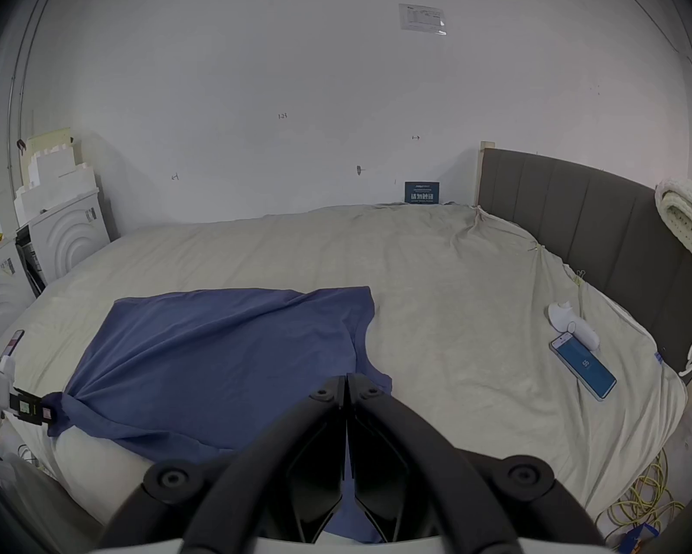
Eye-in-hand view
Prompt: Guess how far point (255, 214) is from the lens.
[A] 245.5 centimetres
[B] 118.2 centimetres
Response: B

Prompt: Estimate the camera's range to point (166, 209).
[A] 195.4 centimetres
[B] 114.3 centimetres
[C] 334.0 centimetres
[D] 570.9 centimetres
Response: B

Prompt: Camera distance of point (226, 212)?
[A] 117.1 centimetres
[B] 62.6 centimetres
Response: A

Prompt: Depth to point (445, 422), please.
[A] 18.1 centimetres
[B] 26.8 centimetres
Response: B

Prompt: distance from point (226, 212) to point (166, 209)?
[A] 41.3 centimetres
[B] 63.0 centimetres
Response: A

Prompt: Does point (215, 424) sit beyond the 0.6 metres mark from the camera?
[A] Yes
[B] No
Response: B

